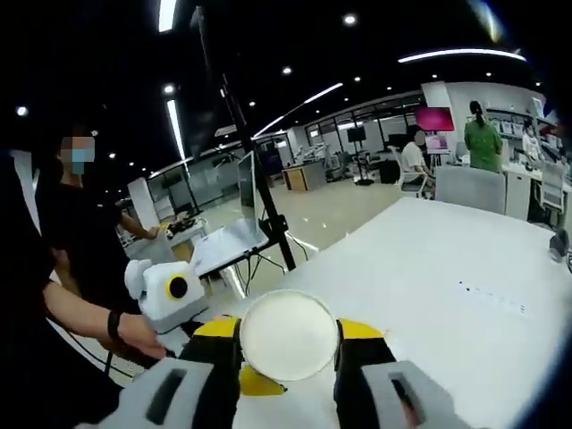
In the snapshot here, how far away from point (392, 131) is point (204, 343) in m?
5.302

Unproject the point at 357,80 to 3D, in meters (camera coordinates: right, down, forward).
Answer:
(1.555, -3.255, 2.908)

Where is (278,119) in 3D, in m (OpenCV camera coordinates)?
(-0.240, -3.257, 4.832)

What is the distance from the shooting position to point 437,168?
0.742m

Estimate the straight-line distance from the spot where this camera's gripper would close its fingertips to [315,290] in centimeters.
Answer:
40.4

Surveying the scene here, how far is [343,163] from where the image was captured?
4.826 meters

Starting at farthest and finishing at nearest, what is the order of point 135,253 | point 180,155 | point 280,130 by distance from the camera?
point 280,130
point 180,155
point 135,253

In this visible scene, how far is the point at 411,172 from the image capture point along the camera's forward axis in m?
1.707

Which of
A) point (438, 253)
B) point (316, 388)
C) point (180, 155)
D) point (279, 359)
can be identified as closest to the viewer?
point (279, 359)

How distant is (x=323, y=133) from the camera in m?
5.214

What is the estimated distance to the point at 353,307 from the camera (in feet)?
1.348

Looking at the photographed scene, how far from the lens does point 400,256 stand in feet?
1.688

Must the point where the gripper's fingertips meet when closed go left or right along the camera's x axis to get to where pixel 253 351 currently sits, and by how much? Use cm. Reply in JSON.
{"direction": "left", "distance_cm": 2.9}

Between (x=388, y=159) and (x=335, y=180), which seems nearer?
(x=388, y=159)

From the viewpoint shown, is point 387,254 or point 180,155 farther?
point 180,155

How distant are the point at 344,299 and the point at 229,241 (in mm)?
407

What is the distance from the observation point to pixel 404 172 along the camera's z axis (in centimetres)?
178.2

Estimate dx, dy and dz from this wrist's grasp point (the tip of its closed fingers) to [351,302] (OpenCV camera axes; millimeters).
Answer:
(151, 126, 298)

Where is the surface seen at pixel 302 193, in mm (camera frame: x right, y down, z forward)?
(406, -930, 4712)

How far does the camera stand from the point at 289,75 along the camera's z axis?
9.334 feet

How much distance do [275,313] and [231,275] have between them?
2.106 meters

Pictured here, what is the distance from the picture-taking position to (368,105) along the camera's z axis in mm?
3953

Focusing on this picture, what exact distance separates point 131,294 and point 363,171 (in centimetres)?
497.3

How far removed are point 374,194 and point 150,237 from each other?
342.8 cm

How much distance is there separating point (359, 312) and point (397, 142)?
160.91 inches

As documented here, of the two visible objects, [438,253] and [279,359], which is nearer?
[279,359]

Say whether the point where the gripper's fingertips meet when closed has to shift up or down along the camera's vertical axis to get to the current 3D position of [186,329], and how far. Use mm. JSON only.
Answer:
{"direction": "down", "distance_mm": 55}
